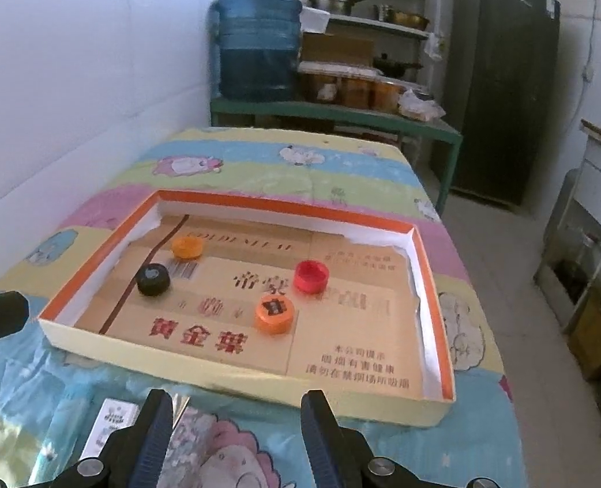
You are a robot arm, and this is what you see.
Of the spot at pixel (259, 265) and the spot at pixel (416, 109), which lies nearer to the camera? The spot at pixel (259, 265).
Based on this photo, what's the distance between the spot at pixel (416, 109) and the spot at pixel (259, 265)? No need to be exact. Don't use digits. Ninety-seven centimetres.
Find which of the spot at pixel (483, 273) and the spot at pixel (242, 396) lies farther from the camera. The spot at pixel (483, 273).
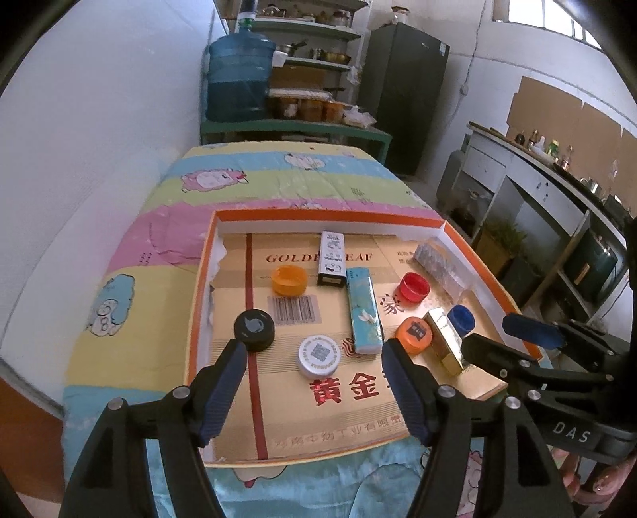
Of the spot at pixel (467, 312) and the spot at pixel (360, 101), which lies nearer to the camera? The spot at pixel (467, 312).
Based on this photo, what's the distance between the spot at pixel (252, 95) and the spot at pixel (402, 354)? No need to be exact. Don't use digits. One hundred three centimetres.
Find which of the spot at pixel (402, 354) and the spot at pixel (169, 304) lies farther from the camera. The spot at pixel (169, 304).
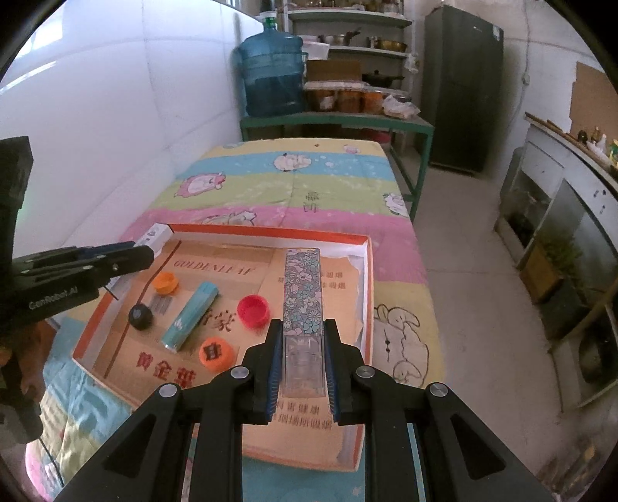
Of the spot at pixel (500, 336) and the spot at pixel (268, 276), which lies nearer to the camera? The spot at pixel (268, 276).
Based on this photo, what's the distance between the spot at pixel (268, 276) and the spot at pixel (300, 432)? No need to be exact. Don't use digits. Sixteen centimetres.
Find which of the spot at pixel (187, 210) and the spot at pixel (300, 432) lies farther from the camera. The spot at pixel (187, 210).
